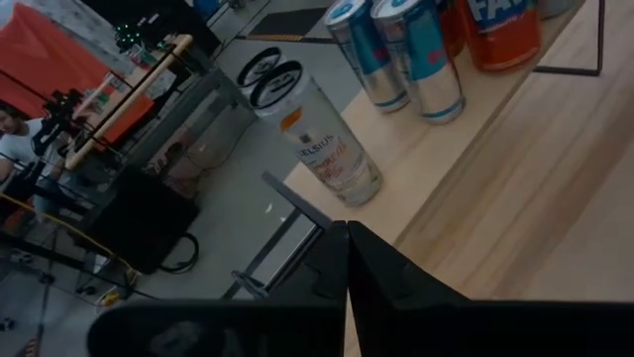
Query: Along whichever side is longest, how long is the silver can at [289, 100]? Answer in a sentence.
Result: In the real world, the longest dimension of the silver can at [289, 100] is about 15.8 cm.
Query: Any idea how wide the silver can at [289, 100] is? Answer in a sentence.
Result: The true width of the silver can at [289, 100] is 5.2 cm.
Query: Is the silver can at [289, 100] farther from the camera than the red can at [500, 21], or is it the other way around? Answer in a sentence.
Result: Comparing how far the silver can at [289, 100] and the red can at [500, 21] are from the camera, the farther is the red can.
